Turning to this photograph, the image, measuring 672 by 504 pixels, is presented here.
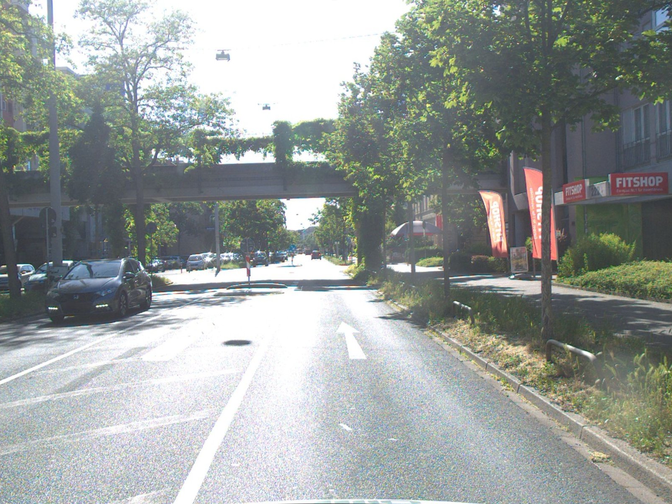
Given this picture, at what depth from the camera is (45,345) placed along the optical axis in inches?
473

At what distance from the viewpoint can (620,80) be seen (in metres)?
8.99

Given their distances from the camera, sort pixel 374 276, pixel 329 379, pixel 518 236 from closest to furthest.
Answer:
1. pixel 329 379
2. pixel 374 276
3. pixel 518 236

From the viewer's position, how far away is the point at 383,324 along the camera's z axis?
1404 centimetres

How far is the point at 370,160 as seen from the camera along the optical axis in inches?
853

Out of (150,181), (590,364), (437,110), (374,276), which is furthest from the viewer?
(150,181)

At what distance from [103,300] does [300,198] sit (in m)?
27.2

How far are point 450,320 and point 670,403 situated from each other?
7460mm

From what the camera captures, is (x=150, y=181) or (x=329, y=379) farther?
(x=150, y=181)

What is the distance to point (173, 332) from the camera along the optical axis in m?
13.0

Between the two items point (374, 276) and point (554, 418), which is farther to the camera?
point (374, 276)

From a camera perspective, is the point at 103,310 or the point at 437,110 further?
the point at 103,310

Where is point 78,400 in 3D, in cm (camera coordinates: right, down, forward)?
(-265, 146, 696)

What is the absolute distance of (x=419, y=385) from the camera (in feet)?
25.4

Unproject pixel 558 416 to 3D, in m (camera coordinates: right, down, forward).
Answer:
(2.08, 1.46, 6.36)

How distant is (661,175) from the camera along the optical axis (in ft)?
76.6

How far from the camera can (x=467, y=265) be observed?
3227cm

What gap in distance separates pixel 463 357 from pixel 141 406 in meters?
4.92

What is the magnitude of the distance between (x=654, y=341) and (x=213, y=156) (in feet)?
122

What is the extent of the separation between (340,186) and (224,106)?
8588 mm

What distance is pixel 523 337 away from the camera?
377 inches

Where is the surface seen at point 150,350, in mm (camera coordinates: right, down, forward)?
(-2917, 1469, 10640)

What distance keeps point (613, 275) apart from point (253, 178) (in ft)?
83.2
